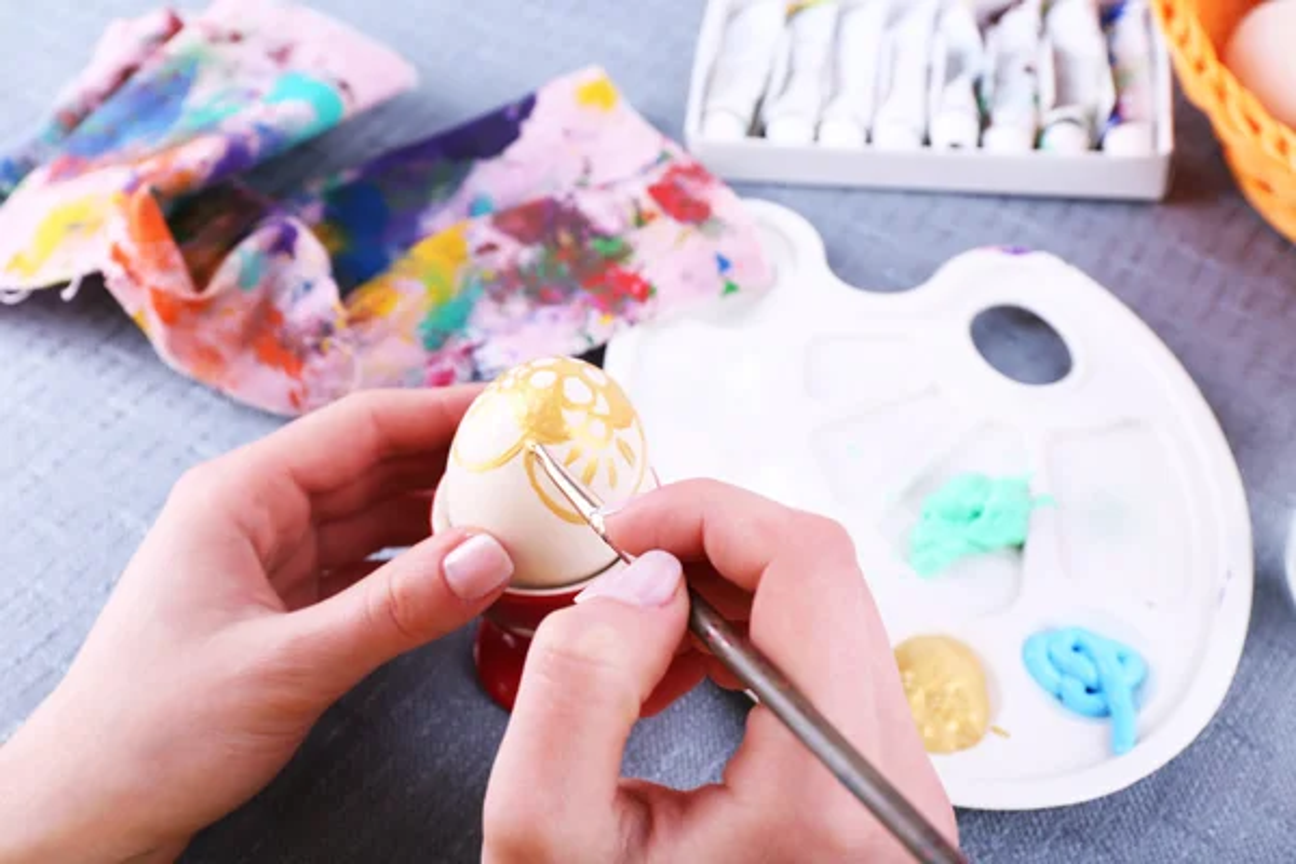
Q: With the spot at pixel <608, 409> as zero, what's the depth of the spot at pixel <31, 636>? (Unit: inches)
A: 3.3 inches
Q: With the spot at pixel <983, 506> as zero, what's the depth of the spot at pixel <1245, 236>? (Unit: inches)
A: 3.0 inches
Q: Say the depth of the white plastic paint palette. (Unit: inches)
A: 21.0 inches
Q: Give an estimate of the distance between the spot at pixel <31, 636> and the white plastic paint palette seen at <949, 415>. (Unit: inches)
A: 10.7 inches
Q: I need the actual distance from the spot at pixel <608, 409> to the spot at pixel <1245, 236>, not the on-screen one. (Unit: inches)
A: 10.0 inches
